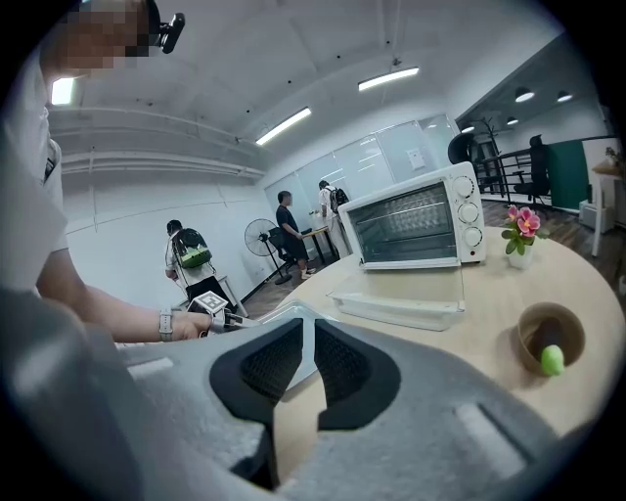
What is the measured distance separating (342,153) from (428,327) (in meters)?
3.94

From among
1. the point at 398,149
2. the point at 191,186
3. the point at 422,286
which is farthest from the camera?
the point at 398,149

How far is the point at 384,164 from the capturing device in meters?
3.00

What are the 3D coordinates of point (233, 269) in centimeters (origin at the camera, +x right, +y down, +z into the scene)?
(-159.9, 46.3, 285.9)

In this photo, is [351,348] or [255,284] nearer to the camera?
[351,348]

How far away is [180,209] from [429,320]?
3348 mm

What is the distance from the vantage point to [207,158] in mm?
2523

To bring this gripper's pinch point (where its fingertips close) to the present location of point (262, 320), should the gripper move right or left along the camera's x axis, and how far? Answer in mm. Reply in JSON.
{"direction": "left", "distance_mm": 160}

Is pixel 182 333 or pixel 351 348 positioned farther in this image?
pixel 182 333

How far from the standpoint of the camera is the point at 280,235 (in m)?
3.36

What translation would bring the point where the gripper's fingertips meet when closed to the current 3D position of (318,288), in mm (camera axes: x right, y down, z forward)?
(40, 112, 477)

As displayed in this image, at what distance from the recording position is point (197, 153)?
7.527ft

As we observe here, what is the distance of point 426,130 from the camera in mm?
2375

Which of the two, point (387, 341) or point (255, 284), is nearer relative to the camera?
point (387, 341)

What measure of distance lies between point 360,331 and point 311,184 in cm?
401.2

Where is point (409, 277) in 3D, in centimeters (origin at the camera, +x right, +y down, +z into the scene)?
(29.5, 9.0, 38.9)

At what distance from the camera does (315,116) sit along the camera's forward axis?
3067 millimetres

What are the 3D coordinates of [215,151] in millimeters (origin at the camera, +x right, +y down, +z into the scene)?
(-2189, -2230, 2726)

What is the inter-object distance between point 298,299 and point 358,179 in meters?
3.56

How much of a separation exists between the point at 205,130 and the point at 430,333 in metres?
3.84

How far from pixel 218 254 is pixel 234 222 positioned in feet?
2.98

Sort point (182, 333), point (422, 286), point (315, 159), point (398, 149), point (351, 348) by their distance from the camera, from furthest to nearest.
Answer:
point (315, 159) > point (398, 149) > point (422, 286) > point (182, 333) > point (351, 348)

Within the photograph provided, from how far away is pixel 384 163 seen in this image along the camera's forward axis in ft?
9.81

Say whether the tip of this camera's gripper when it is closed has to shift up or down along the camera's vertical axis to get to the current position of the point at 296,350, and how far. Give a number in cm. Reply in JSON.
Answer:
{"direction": "down", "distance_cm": 2.1}

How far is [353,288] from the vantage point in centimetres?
47.4

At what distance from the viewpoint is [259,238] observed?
3132 millimetres

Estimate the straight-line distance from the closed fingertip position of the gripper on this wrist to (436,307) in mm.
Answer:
253
